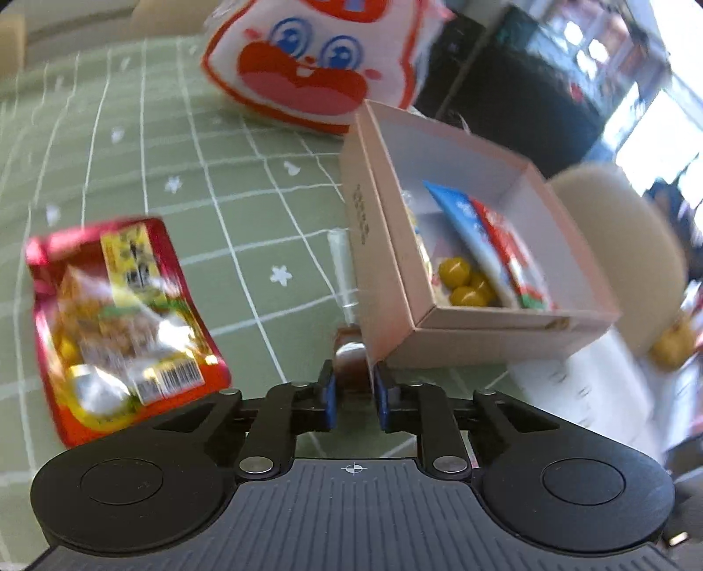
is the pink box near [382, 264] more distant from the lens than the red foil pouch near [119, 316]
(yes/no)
yes
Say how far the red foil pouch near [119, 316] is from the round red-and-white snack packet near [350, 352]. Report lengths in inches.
4.6 in
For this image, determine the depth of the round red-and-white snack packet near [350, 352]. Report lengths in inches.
5.0 in
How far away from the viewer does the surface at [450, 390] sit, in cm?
19.4 cm
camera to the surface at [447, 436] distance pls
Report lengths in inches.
2.7 in
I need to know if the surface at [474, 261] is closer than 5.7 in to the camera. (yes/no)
no
